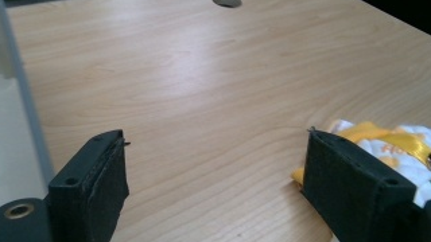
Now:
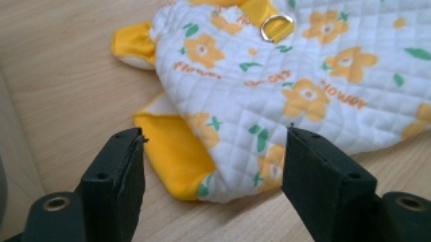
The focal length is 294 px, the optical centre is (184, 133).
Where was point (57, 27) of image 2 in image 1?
[80, 72]
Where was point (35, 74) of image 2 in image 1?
[58, 112]
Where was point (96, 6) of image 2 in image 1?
[115, 58]
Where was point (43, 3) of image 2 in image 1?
[69, 47]
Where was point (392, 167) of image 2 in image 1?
hidden
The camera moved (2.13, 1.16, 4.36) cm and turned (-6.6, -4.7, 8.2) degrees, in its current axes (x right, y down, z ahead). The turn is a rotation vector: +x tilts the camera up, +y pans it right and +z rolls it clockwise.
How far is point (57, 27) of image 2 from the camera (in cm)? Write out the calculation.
In image 1: (80, 72)
Lens distortion: small
Without the rotation = (80, 72) rotated by (6.6, 4.7, -8.2) degrees = (94, 52)
Shift in x = 94 − 57 = 37 px
Pixels from centre = 94 − 184 = -90 px
Depth = (focal length × move right − pixels from centre × move ahead) ÷ shift = (294 × 2.13 − (-90) × 4.36) ÷ 37 = (626.22 − (-392.4)) ÷ 37 = 1018.62 ÷ 37 = 27.5 cm
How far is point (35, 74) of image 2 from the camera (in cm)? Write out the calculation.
In image 1: (58, 112)
Lens distortion: small
Without the rotation = (58, 112) rotated by (6.6, 4.7, -8.2) degrees = (80, 95)
Shift in x = 80 − 35 = 45 px
Pixels from centre = 80 − 184 = -104 px
Depth = (focal length × move right − pixels from centre × move ahead) ÷ shift = (294 × 2.13 − (-104) × 4.36) ÷ 45 = (626.22 − (-453.44)) ÷ 45 = 1079.66 ÷ 45 = 24.0 cm
